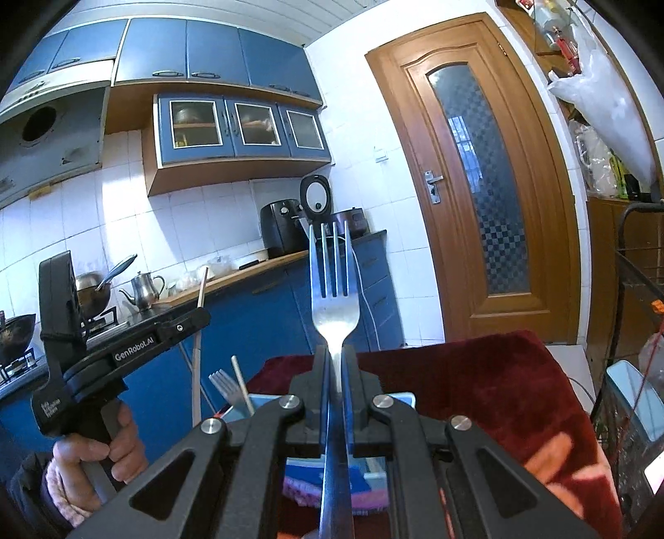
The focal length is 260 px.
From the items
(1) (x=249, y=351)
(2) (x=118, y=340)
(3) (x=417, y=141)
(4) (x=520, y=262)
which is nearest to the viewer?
(2) (x=118, y=340)

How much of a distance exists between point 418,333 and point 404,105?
1410mm

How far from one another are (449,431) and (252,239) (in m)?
1.468

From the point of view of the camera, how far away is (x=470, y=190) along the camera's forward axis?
1089mm

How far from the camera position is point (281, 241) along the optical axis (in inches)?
46.72

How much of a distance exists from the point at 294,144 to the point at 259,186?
347 millimetres

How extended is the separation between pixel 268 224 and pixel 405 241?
2.559 ft

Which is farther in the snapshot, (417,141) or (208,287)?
(417,141)

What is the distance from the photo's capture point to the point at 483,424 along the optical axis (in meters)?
0.233

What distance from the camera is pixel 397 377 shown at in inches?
15.63

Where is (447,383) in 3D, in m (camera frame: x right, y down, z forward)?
(0.172, 0.144, 0.336)

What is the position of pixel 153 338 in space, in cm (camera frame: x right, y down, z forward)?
(-11.5, 3.3, 13.1)

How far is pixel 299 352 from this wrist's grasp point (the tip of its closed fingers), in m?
0.875

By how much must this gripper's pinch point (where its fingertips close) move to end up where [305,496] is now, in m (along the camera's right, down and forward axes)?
(-0.027, 0.163, 0.053)

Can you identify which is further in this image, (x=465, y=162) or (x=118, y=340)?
(x=465, y=162)

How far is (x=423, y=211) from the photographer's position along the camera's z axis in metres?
1.284

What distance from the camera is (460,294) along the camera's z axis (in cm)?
130.2

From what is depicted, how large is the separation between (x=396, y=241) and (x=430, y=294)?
37.5 centimetres

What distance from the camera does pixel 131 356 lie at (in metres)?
0.112

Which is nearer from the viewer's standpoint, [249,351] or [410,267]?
[249,351]

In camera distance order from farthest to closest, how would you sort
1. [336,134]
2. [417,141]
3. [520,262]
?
[336,134] → [417,141] → [520,262]

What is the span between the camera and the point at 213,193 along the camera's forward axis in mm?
1223

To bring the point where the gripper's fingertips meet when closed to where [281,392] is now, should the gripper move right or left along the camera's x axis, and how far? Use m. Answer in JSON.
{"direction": "left", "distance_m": 0.096}

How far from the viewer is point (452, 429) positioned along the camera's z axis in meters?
0.062

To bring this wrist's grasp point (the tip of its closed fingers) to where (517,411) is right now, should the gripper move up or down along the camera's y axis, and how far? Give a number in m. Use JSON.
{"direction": "down", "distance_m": 0.115}

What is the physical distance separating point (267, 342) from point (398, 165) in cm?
115.6

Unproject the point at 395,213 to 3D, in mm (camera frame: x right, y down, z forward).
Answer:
(368, -434, 1416)
